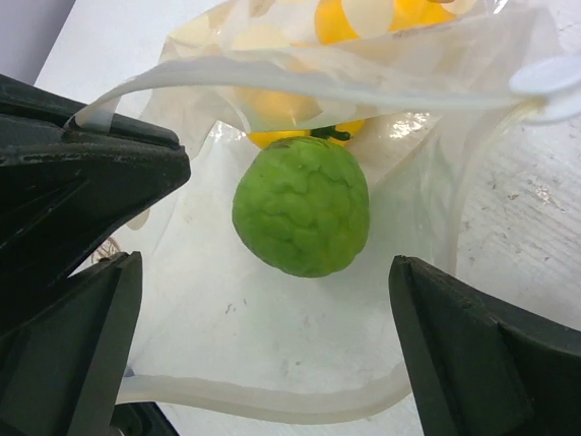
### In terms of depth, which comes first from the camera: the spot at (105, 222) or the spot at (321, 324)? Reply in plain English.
Measured from the camera, the closer of the spot at (105, 222) and the spot at (321, 324) is the spot at (105, 222).

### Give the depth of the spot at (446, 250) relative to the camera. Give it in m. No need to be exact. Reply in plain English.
In camera coordinates, the spot at (446, 250) has a depth of 0.27 m.

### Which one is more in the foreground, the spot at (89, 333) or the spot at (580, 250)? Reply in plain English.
Checking the spot at (89, 333) against the spot at (580, 250), the one with less depth is the spot at (89, 333).

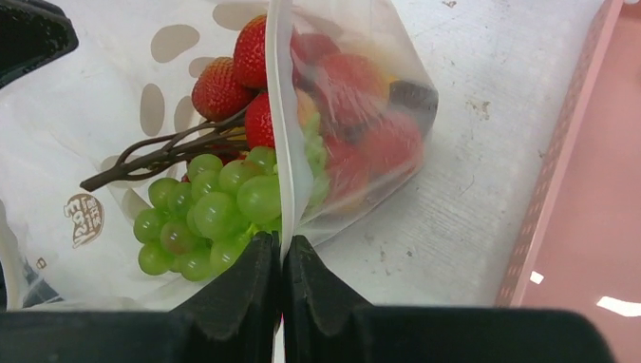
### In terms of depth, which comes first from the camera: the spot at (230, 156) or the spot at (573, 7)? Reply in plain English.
Measured from the camera, the closer of the spot at (230, 156) and the spot at (573, 7) is the spot at (230, 156).

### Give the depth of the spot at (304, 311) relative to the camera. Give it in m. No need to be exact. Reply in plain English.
In camera coordinates, the spot at (304, 311) has a depth of 0.08 m.

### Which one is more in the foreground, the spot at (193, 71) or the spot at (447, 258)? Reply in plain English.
Checking the spot at (193, 71) against the spot at (447, 258), the one with less depth is the spot at (193, 71).

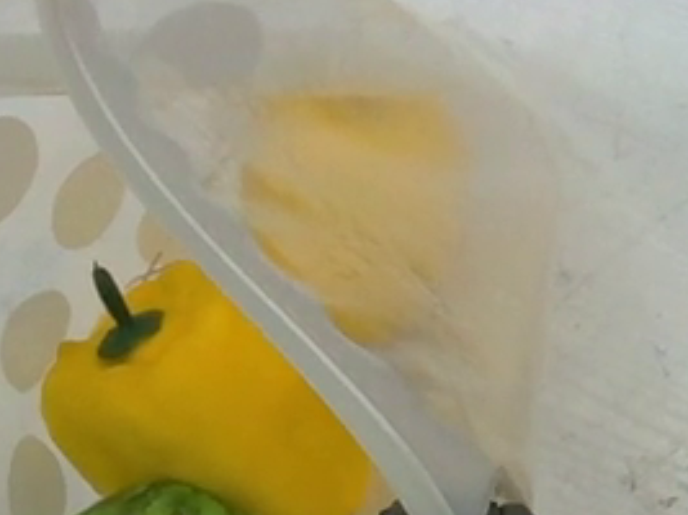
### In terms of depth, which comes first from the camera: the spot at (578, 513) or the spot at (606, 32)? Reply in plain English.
Measured from the camera, the closer of the spot at (578, 513) and the spot at (606, 32) is the spot at (578, 513).

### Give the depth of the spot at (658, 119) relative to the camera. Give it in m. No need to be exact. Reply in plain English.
In camera coordinates, the spot at (658, 119) has a depth of 0.37 m.

